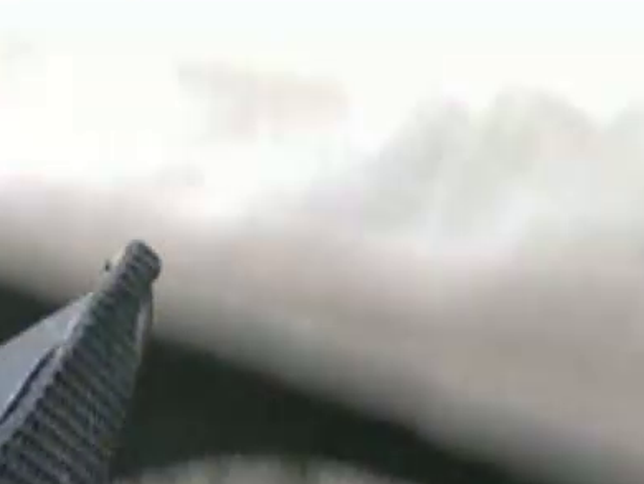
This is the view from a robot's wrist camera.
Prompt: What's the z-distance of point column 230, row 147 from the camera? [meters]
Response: 0.271

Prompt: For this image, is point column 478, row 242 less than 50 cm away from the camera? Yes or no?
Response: yes

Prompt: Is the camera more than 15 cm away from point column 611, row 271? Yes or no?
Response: yes

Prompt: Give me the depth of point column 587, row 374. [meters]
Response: 0.222

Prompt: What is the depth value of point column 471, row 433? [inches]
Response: 9.9

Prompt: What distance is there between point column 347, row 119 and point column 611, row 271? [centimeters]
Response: 8.7

